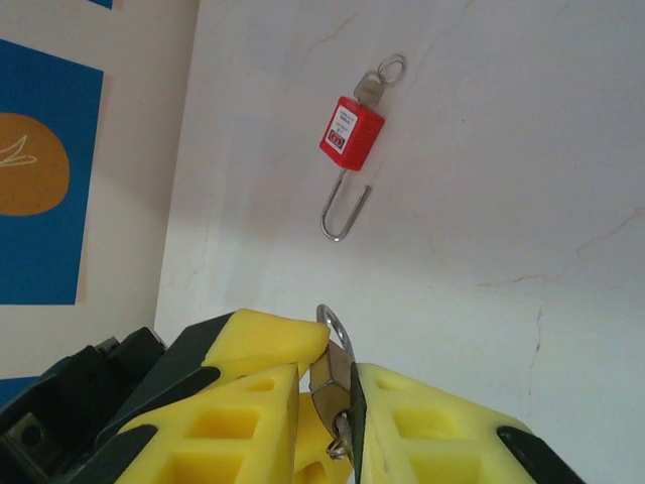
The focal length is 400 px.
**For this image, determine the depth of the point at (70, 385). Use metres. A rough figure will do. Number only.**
0.13

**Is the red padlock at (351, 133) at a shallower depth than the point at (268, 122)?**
Yes

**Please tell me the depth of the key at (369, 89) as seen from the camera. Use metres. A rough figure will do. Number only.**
0.29

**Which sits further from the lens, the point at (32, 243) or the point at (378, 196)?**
point at (32, 243)

